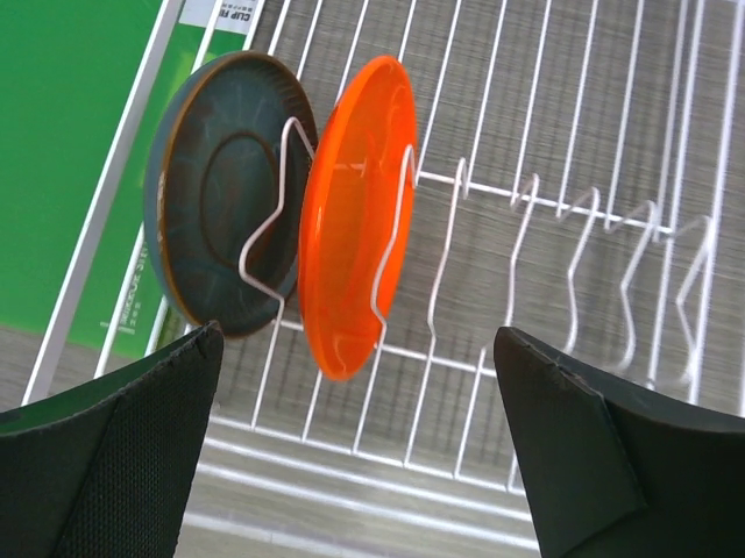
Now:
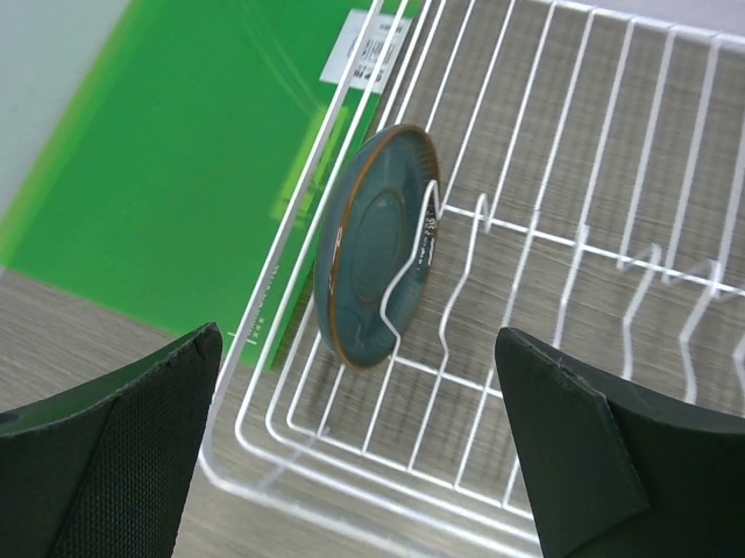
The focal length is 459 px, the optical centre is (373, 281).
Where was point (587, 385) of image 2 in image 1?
on the gripper
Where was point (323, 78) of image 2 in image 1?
[183, 19]
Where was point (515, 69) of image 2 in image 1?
[397, 0]
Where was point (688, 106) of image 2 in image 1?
[578, 32]
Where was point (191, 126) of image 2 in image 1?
[29, 86]
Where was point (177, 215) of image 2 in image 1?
[25, 194]
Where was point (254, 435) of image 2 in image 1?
hidden
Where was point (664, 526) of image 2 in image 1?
on the gripper
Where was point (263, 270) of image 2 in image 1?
[135, 249]
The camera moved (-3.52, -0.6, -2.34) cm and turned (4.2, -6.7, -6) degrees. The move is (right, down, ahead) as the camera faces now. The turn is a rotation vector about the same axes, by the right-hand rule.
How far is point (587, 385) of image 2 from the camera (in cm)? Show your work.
In image 1: it moves with the camera, so can't triangulate
Depth ~ 9.4 cm
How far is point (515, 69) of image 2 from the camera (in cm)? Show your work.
In image 1: (397, 0)
Lens distortion: small
Corrected for the turn = (397, 0) rotated by (-4.2, 6.7, 6) degrees = (476, 47)
Parallax in x = 476 - 515 = -39 px
Pixels from centre = 476 - 373 = 103 px
Depth = (focal length * move right - pixels from centre * move ahead) / parallax = (459 * (-3.52) - 103 * (-2.34)) / (-39) = (-1615.68 - (-241.02)) / (-39) = -1374.66 / (-39) = 35.2 cm
